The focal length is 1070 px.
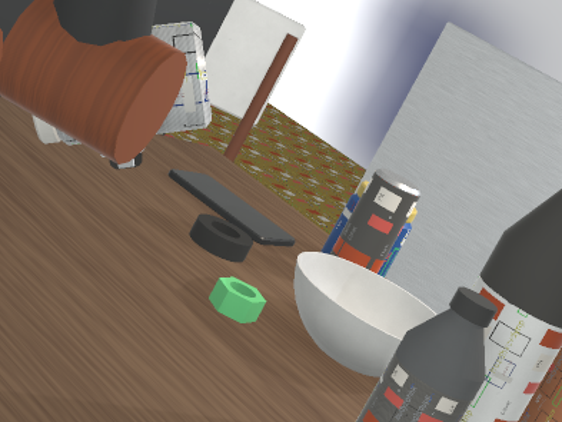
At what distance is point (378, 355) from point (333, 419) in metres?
0.09

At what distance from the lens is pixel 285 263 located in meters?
1.11

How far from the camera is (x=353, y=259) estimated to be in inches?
42.64

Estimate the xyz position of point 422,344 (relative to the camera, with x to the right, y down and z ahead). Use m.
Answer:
(0.093, 0.087, 0.703)

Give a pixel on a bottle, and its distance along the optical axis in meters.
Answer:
[534, 305], 0.728 meters

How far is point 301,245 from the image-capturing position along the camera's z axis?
3.966 feet

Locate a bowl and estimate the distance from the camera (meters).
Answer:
[359, 298], 1.016 meters

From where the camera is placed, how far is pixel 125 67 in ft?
1.97

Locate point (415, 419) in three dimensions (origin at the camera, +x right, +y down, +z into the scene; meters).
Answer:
(0.088, 0.136, 0.702)

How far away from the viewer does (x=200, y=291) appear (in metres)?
0.92

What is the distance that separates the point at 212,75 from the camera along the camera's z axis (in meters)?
2.32

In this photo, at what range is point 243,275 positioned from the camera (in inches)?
39.95

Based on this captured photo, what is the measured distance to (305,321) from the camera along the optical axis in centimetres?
92.0
